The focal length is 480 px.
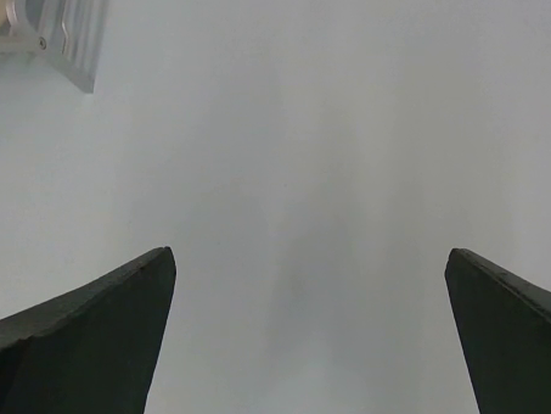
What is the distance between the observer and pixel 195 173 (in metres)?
0.361

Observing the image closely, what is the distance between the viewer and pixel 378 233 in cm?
32.7

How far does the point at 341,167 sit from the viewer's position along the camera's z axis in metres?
0.343

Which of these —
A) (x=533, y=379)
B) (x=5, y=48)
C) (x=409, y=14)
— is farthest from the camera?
(x=409, y=14)

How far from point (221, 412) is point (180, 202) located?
0.148 m

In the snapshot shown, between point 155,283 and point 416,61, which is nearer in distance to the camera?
point 155,283

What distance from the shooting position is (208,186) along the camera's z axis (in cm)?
35.7

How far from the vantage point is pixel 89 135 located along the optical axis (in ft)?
1.258

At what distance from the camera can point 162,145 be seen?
371 mm

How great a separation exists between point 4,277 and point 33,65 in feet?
0.574

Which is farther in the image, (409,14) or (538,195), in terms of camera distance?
(409,14)

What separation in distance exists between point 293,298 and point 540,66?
0.815ft

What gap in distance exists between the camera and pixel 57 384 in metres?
0.087

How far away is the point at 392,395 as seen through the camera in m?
0.301

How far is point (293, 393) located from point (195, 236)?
0.128 meters

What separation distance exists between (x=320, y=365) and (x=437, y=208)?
0.437 feet

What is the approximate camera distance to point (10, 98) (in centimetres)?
40.4

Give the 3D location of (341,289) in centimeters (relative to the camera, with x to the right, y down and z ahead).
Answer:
(4.5, 5.6, 32.3)

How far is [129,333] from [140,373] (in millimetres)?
15

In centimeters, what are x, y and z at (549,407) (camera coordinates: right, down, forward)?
(5.0, 3.7, 8.3)

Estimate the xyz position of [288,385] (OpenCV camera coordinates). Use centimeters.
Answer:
(0.9, 11.8, 31.4)

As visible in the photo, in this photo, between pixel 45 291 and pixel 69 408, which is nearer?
pixel 69 408

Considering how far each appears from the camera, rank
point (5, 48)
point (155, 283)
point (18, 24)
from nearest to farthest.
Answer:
point (155, 283) → point (18, 24) → point (5, 48)
